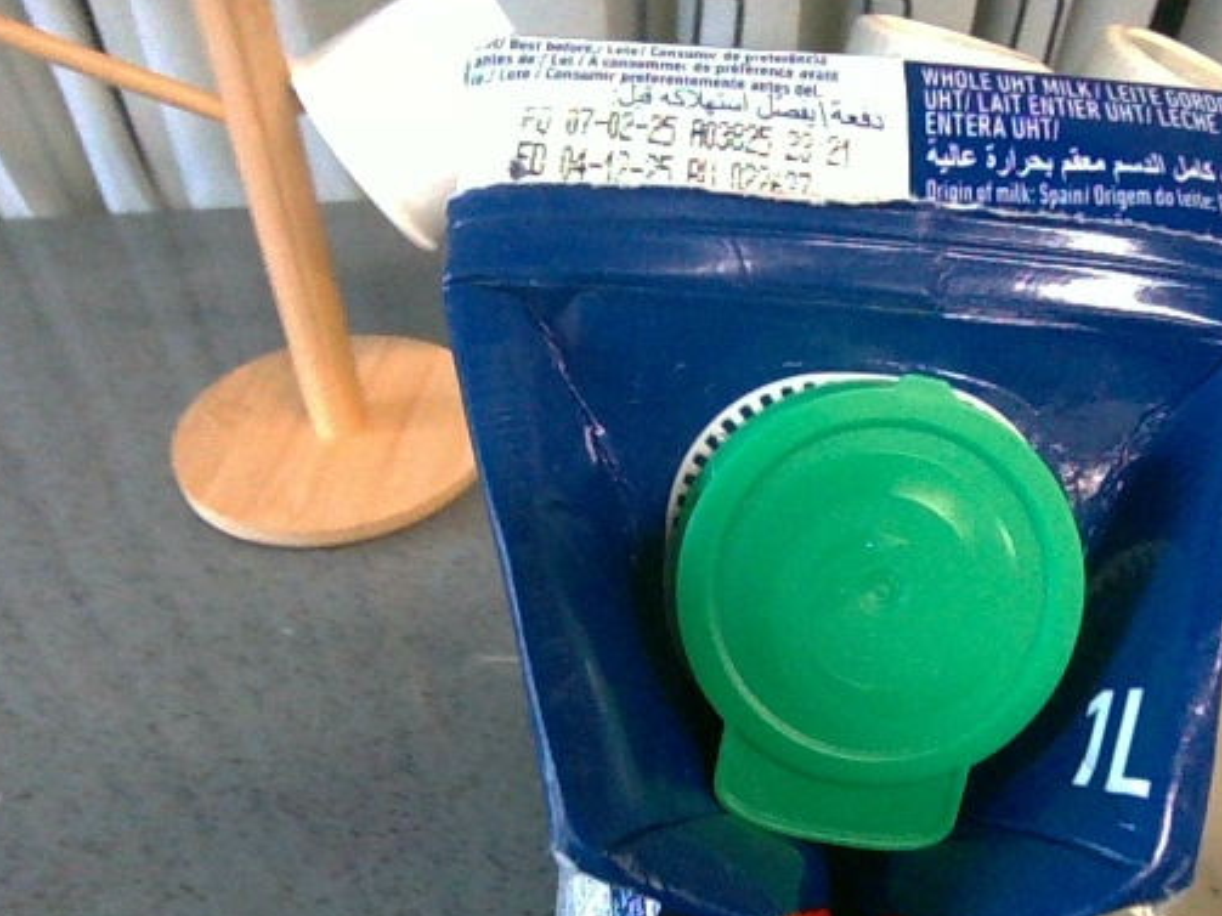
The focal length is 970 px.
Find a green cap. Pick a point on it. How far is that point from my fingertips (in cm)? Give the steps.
Where the fingertips would meet: at (789, 700), depth ≈ 10.2 cm
Green cap: at (868, 603), depth ≈ 7.0 cm
Ahead = object depth − fingertip depth = 7.0 − 10.2 = -3.2 cm
Right of the fingertips ≈ 0.3 cm
Down from the fingertips ≈ -1.4 cm
Total distance = √(ahead² + right² + down²) = √((-3.2)² + 0.3² + (-1.4)²) = 3.5 cm
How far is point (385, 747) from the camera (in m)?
0.295
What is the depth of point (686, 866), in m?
0.069
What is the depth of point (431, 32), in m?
0.295
